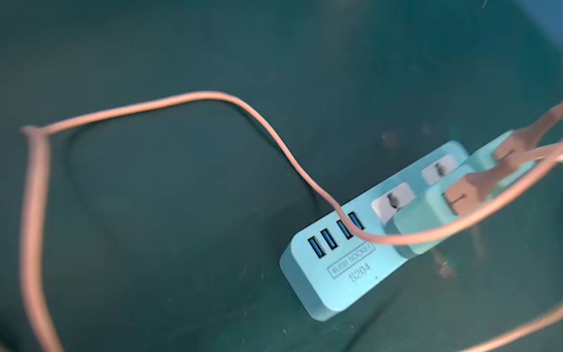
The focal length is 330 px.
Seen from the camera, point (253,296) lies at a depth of 193 mm.
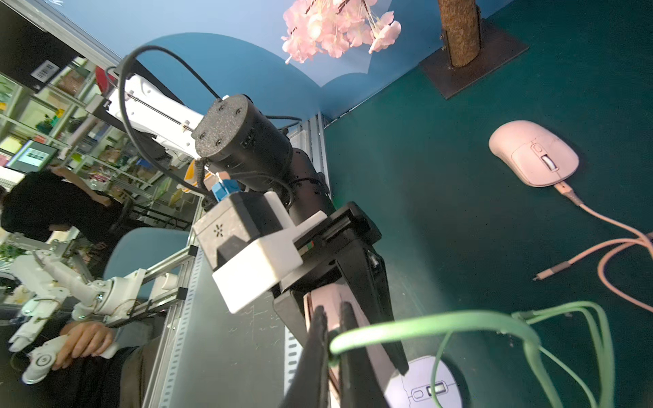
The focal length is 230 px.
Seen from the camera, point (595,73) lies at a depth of 329 mm.
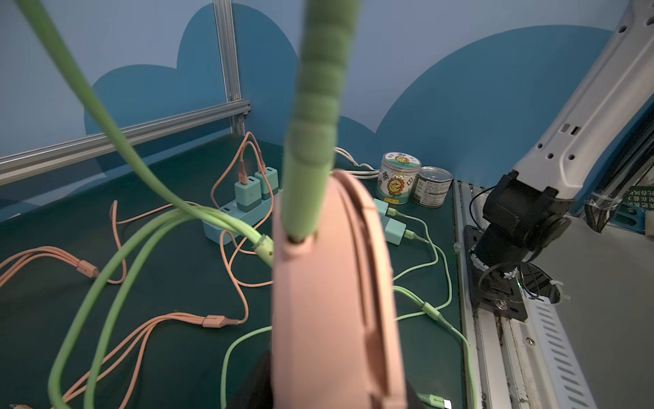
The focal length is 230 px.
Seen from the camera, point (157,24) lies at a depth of 468 mm.
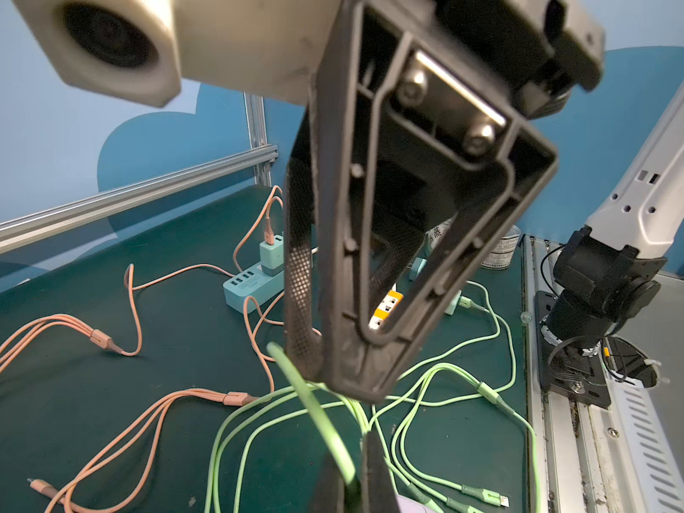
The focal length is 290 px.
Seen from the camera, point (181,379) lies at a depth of 314 mm.
